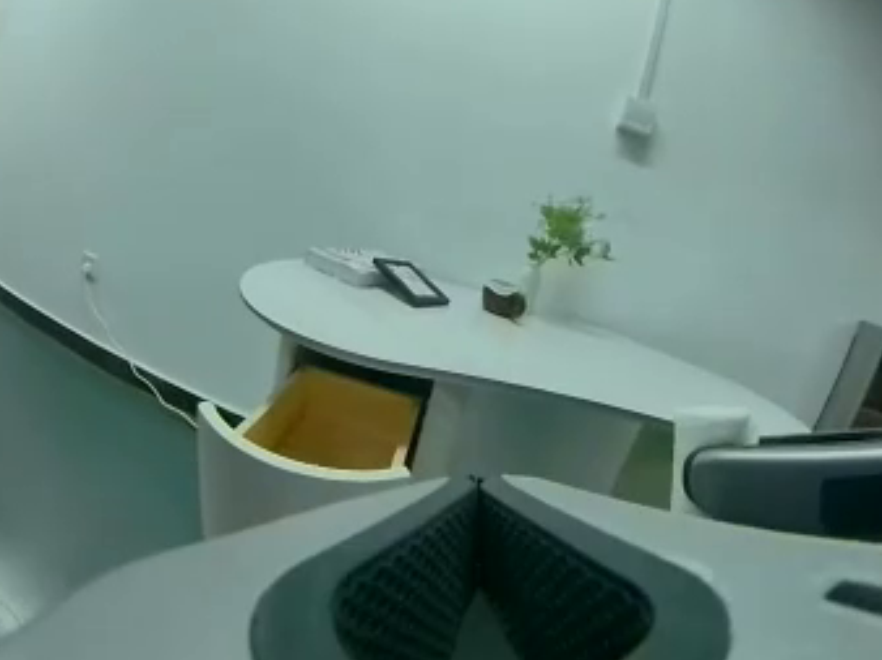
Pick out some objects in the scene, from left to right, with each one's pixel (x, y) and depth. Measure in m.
1. white chair: [243, 483]; 0.356 m
2. black picture frame: [405, 280]; 0.815 m
3. green potted plant: [564, 236]; 0.910 m
4. white wall outlet: [638, 121]; 0.950 m

